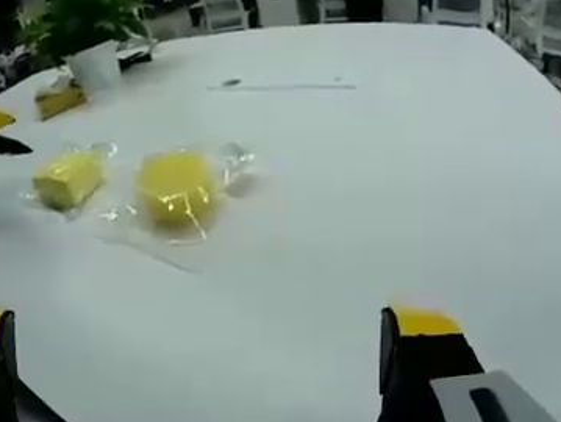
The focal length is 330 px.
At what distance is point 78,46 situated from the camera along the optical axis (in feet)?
2.166

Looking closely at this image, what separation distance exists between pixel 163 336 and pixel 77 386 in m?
0.077

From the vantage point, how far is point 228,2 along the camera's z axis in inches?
113.68

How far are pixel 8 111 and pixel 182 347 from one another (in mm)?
1220

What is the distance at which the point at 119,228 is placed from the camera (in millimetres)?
315

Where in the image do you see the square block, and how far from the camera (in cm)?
[67,177], 33.4 cm

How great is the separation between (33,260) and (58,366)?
0.152m

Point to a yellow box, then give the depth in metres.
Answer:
(60, 92), 0.653 metres

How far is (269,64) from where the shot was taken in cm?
68.0

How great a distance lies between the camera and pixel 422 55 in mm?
627

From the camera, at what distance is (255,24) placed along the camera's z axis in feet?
9.920

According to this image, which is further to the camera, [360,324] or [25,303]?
[25,303]

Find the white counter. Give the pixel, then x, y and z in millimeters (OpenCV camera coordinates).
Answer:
[397,222], at (105, 12, 283)

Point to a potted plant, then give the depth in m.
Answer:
[86, 27], 0.633 m

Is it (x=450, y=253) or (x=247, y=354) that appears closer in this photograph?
(x=247, y=354)

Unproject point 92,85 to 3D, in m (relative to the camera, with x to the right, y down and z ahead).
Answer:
(-0.489, -0.334, 0.728)

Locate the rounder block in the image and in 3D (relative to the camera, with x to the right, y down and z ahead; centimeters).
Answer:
(175,186), at (-9.8, -2.2, 30.0)

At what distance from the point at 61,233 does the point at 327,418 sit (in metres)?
0.328

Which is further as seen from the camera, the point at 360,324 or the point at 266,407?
the point at 360,324

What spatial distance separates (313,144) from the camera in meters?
0.398

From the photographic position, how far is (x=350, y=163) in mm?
358

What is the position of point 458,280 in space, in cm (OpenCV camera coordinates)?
(14.1, 5.6, 22.7)
